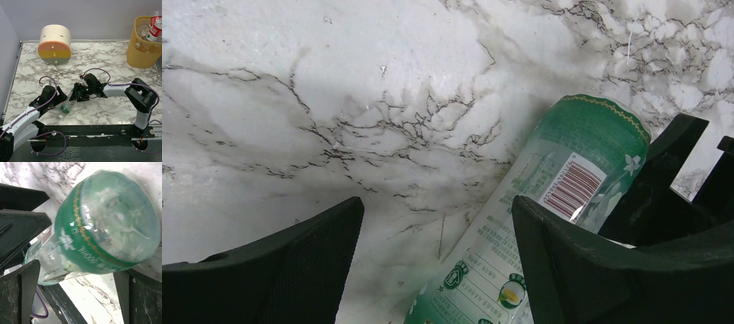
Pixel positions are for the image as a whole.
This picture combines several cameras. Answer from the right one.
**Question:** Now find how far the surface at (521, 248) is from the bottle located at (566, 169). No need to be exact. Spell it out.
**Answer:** five centimetres

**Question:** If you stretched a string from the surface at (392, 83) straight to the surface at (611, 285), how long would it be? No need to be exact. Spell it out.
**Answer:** thirteen centimetres

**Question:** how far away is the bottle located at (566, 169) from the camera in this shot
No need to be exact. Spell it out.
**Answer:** sixteen centimetres

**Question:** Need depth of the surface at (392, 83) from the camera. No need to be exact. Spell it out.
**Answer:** fifteen centimetres

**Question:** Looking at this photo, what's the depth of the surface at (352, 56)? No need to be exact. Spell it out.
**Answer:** fourteen centimetres

